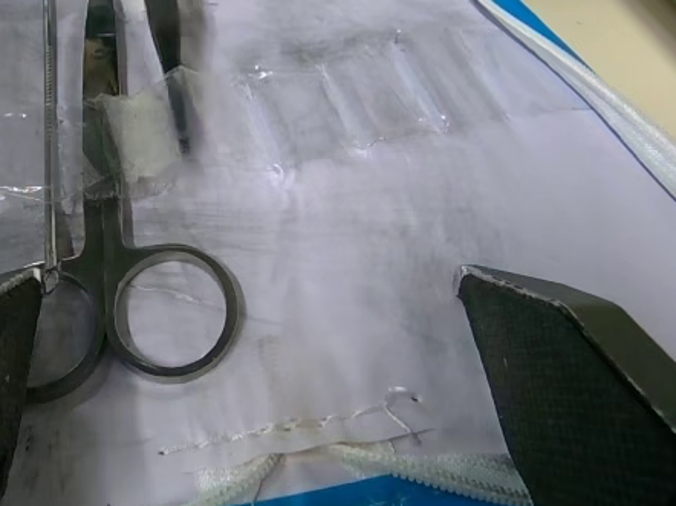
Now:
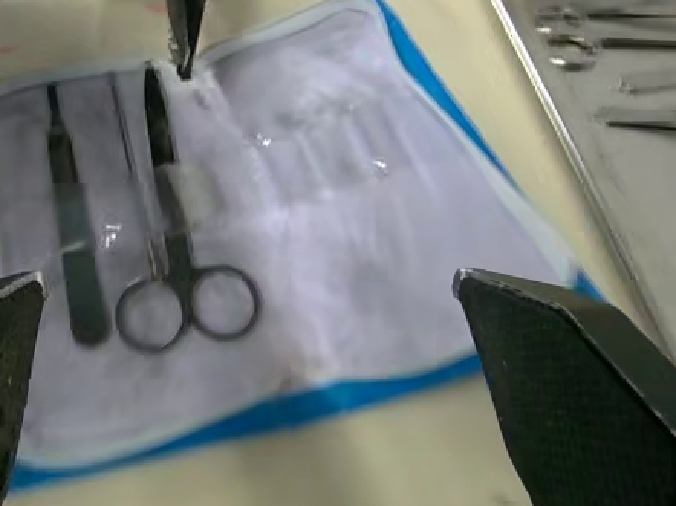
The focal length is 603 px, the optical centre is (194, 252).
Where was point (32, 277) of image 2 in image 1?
on the gripper
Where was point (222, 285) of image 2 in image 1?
[173, 280]
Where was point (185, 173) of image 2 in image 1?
[133, 109]
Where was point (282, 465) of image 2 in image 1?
out of view
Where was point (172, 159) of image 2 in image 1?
[115, 92]
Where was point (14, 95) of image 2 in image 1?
out of view
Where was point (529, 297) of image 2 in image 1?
on the gripper
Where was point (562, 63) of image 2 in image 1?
out of view
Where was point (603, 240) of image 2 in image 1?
out of view
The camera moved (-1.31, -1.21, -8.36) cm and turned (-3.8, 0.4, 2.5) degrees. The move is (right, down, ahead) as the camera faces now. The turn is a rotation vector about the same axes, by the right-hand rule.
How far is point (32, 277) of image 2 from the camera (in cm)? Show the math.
In image 1: it moves with the camera, so can't triangulate
Estimated depth: about 9.6 cm
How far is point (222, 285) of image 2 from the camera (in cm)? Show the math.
In image 1: (173, 280)
Lens distortion: small
Without the rotation = (173, 280) rotated by (3.8, -0.4, -2.5) degrees = (169, 241)
Disparity in x = 169 - 222 = -53 px
Pixels from centre = 169 - 194 = -25 px
Depth = (focal length * move right - pixels from centre * move ahead) / disparity = (603 * (-1.31) - (-25) * (-8.36)) / (-53) = (-789.93 - 209) / (-53) = -998.93 / (-53) = 18.8 cm
